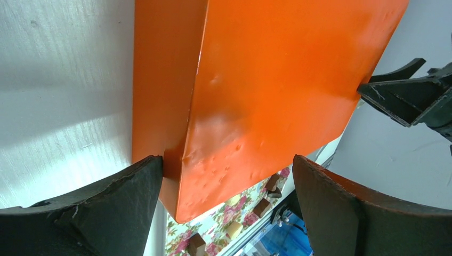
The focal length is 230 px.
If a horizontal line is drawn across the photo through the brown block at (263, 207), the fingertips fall above it.
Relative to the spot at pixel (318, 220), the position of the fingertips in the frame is higher.
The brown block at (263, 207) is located 353 mm from the end effector's fingertips.
